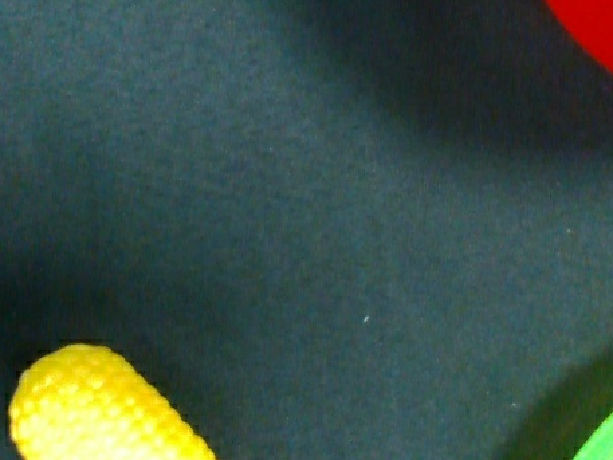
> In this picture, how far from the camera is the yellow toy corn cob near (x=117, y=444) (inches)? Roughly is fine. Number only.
8
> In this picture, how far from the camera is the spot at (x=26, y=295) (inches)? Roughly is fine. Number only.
9
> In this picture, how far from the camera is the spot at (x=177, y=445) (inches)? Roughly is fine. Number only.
8
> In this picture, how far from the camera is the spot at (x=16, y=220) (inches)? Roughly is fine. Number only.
9
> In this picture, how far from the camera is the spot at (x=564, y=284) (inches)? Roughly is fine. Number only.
9
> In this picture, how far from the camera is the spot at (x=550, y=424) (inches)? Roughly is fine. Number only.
9
